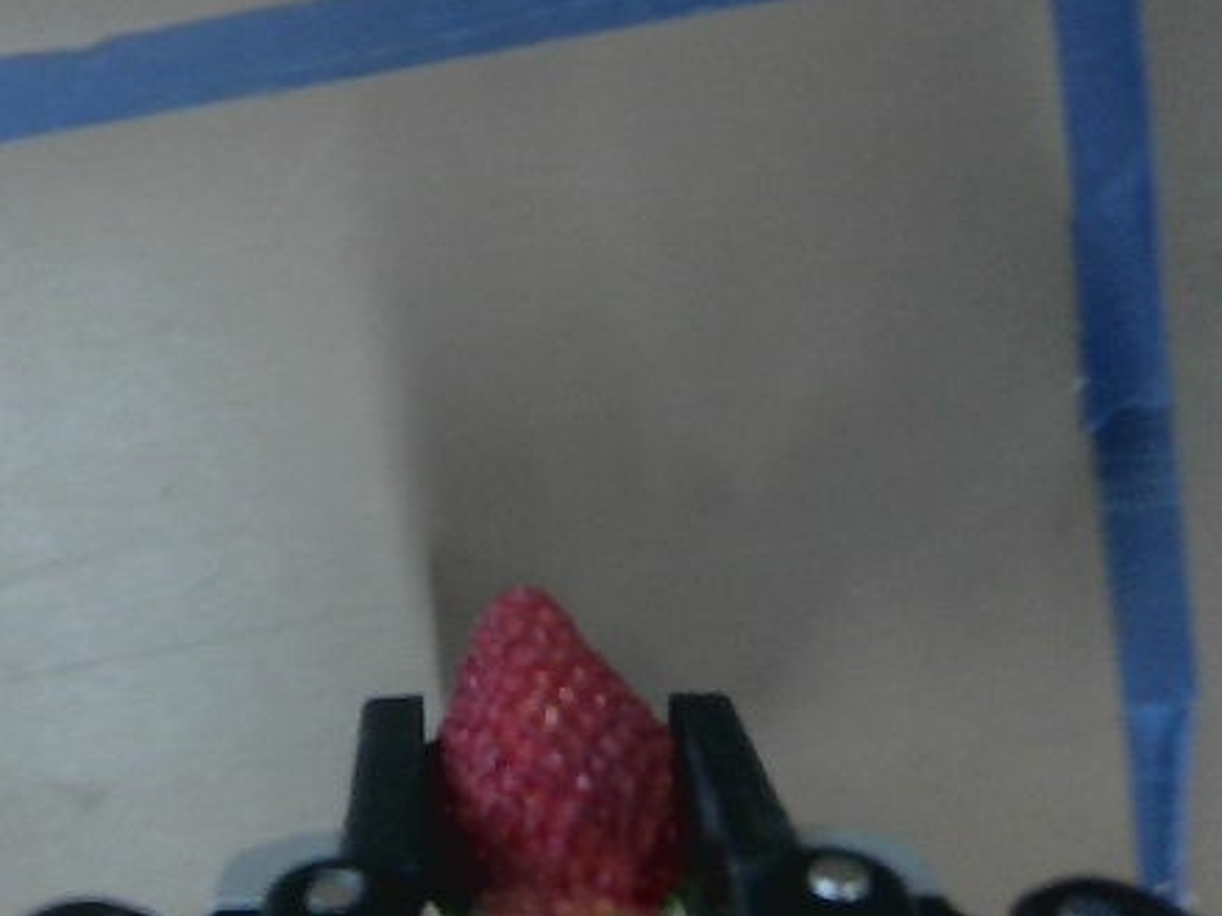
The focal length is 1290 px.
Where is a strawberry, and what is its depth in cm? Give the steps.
Location: (552, 753)
Edge pixels: (443, 788), (673, 765)
Span in pixels = sqrt((673 - 443)^2 + (788 - 765)^2) = 231 px
Real span ≈ 2.5 cm
Depth = focal length * real span / span in pixels = 1290 * 2.5 / 231 = 14.0 cm
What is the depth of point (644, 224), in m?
0.16
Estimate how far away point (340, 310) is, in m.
0.16
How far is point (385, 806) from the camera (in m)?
0.13
